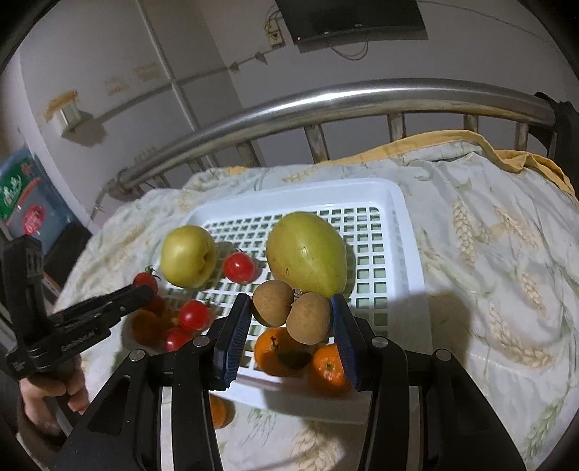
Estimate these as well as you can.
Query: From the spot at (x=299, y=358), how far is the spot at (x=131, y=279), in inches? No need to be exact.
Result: My estimate is 13 in.
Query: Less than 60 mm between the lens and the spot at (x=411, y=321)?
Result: no
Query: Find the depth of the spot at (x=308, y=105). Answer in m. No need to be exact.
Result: 0.30 m, roughly.
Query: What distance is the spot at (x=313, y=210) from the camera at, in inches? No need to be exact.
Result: It's 11 in away.
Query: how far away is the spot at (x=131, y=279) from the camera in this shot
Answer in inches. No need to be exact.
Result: Its depth is about 12 in.
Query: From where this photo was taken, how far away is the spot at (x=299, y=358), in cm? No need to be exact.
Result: About 14 cm from the camera.
